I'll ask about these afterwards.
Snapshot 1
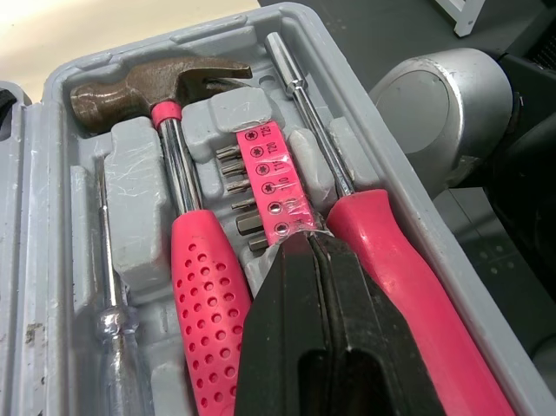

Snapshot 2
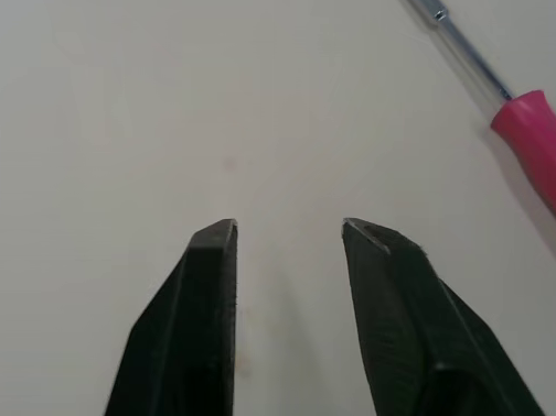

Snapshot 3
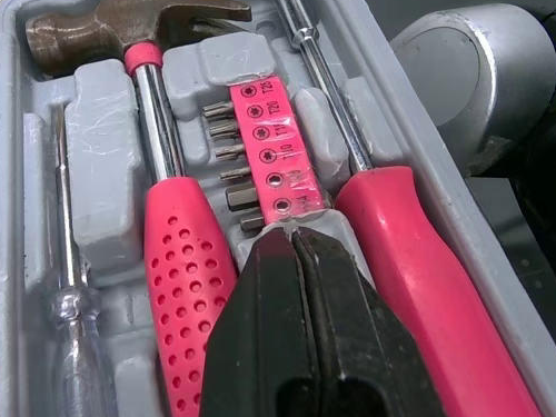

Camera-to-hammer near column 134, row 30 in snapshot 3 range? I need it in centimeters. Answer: 13.7 centimeters
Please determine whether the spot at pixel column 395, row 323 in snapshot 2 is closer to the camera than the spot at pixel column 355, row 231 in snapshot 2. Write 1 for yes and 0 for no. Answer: 1
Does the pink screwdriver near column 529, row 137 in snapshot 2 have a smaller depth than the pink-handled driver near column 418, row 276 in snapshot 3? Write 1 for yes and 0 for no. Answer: 0
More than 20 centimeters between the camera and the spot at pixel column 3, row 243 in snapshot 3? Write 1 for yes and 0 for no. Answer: 0
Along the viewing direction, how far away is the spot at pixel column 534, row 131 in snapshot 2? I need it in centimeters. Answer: 17.0 centimeters
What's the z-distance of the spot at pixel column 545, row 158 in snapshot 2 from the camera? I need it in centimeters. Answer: 16.6 centimeters
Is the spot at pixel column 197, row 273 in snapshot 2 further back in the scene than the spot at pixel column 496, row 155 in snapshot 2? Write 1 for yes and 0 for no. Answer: 0
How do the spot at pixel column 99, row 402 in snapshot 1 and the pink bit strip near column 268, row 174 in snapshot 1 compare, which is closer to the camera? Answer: The spot at pixel column 99, row 402 in snapshot 1
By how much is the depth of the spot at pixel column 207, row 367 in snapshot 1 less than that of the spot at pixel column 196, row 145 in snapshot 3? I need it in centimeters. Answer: 3.6 centimeters
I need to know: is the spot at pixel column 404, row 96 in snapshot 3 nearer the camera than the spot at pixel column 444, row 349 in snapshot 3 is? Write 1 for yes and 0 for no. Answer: 0
